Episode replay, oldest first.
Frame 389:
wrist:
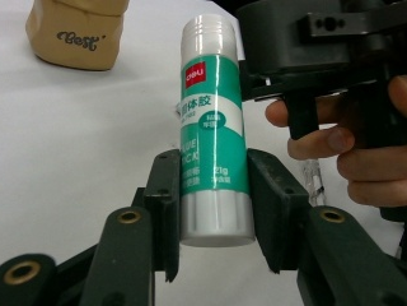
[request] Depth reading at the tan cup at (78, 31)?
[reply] 22.7 centimeters.
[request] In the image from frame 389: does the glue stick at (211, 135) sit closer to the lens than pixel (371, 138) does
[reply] Yes.
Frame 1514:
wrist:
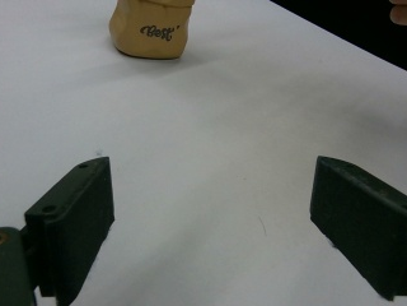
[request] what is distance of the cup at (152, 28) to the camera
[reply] 26.6 centimeters.
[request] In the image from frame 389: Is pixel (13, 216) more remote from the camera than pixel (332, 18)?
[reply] Yes.
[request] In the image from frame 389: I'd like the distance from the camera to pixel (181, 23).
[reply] 44.2 centimeters.
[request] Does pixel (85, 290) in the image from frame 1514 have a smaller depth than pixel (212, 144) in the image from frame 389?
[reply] No.
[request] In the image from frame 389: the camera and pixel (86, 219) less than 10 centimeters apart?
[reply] No.
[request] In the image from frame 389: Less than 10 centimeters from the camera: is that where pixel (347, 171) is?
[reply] No.
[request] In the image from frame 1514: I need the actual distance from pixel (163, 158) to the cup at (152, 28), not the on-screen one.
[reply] 14.3 centimeters.
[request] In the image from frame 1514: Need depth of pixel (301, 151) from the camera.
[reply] 25.4 centimeters.
